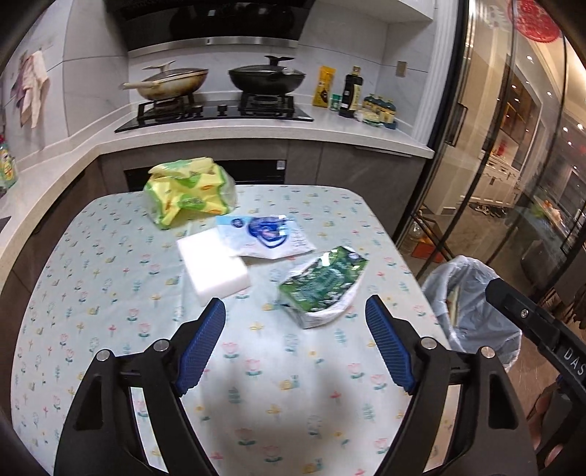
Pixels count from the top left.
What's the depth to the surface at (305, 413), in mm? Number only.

171

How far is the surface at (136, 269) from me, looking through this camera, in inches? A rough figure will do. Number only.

11

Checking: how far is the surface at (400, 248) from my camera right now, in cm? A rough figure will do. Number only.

124

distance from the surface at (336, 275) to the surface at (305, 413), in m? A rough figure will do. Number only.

0.17

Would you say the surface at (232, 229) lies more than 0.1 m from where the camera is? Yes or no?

yes

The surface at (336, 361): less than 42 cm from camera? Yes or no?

yes

